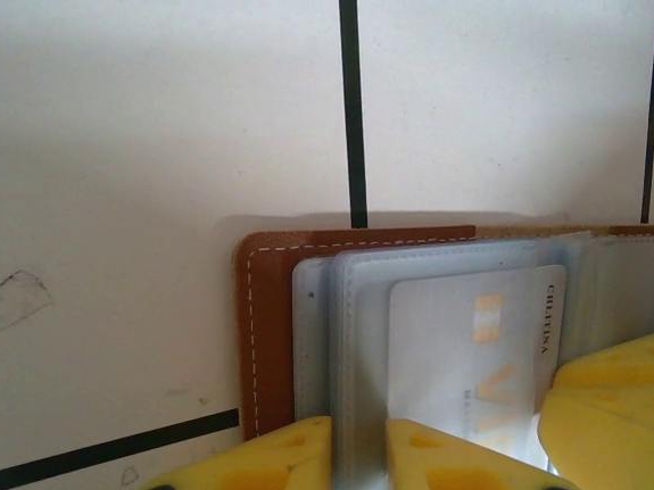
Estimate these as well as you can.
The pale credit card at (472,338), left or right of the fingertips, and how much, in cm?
Maybe 2.6 centimetres to the right.
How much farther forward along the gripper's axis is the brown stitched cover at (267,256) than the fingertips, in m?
0.009 metres ahead.
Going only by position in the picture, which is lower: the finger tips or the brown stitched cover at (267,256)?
The finger tips are lower in the picture.
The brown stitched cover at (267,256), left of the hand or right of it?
My answer: left.
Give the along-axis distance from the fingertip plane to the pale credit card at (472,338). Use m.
0.016 metres from the fingertips.
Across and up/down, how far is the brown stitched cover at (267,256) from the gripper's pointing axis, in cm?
It's 1.7 centimetres to the left and 3.8 centimetres up.
